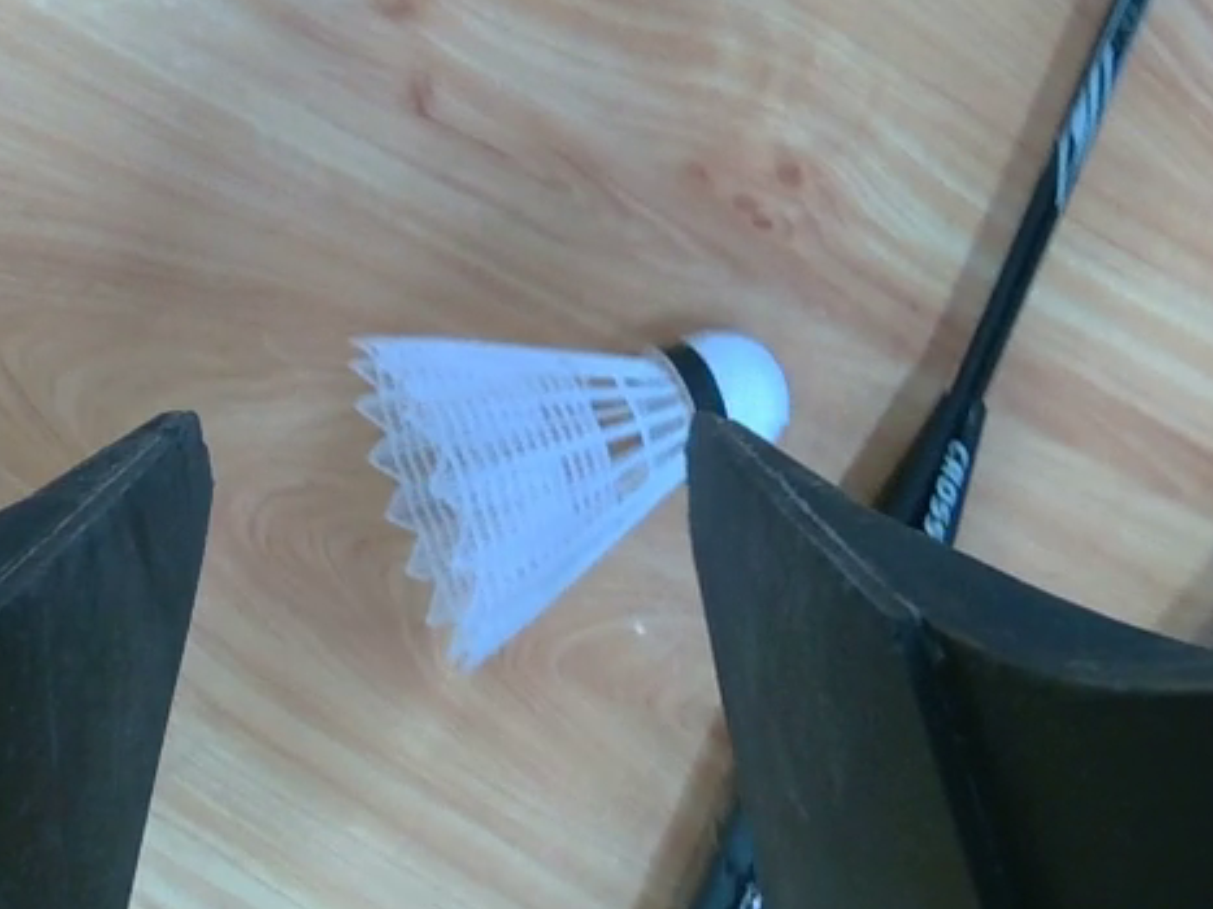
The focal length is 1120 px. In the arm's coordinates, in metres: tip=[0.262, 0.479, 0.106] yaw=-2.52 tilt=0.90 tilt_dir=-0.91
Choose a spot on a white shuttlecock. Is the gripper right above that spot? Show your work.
White shuttlecock: at (528, 453)
Where the gripper would land: (450, 412)
Offset right in the picture ≈ 0.016 m
Offset up in the picture ≈ -0.008 m
Picture right, in the arm's axes = (cos(yaw), sin(yaw)) = (cos(-2.52), sin(-2.52)) = (-0.813, -0.582)
Picture up, in the arm's axes = (-sin(yaw), cos(yaw)) = (0.582, -0.813)
Move = offset right * picture right + offset up * picture up = 0.016 * (-0.813, -0.582) + (-0.008) * (0.582, -0.813) = (-0.018, -0.003) m
Goal = tip + move = (0.262, 0.479) + (-0.018, -0.003) = (0.244, 0.476) m
Length of the move = sqrt((-0.018)^2 + (-0.003)^2) = 0.018 m
Lined up (within 0.02 m)? 0.018 < 0.02, so yes
